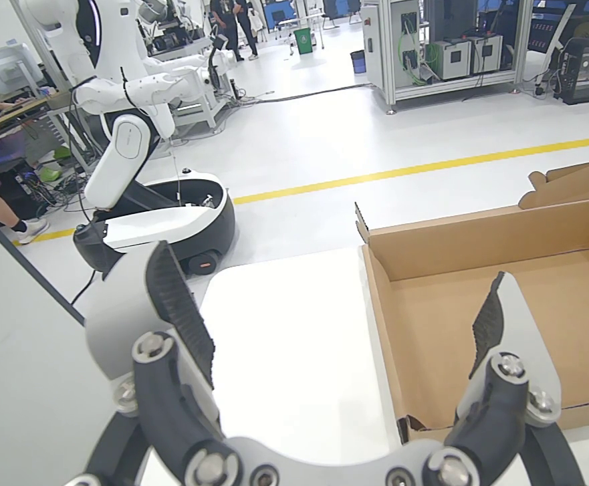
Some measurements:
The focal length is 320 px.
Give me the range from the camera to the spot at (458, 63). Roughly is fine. ~2.6 metres
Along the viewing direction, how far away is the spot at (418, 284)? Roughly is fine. ~0.4 metres
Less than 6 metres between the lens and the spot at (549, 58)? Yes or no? yes
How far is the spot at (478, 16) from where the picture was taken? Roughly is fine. ~3.1 metres
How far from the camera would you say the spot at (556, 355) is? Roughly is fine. ~0.3 metres
